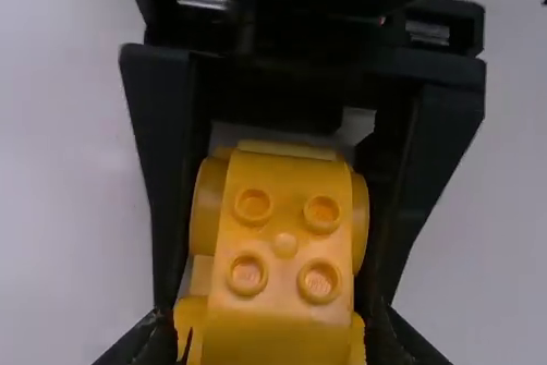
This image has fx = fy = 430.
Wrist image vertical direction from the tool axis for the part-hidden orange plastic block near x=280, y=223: up
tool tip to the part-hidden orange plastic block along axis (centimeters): 1.8
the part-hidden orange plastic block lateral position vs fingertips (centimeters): right: 0.3
